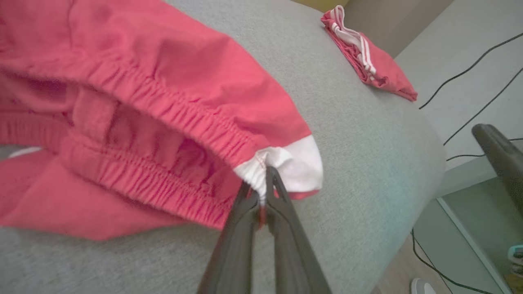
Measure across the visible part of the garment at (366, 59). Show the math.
Physical size ≈ 22.8 cm
Opposite edges: (323, 14), (403, 97)
Size in the image = √((403 - 323)² + (97 - 14)²) = 115 px
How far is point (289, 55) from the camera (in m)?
0.26
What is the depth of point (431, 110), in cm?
70.8
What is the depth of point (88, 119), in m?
0.09
